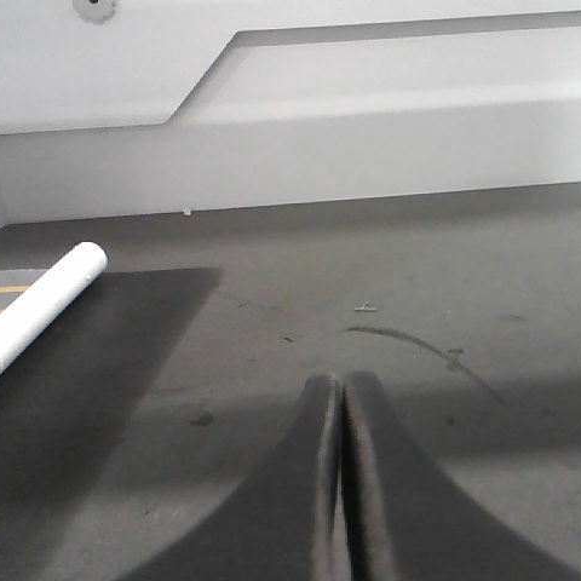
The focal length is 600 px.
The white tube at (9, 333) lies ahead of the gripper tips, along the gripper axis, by 31 cm.
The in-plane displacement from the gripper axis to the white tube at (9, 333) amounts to 25 cm left and 15 cm down.
